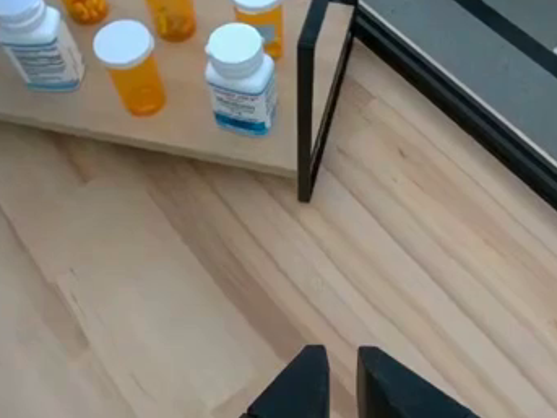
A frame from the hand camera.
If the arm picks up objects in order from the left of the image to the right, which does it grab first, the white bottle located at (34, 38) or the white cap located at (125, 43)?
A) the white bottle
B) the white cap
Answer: A
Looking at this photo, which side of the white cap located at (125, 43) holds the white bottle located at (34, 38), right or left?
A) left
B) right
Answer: A
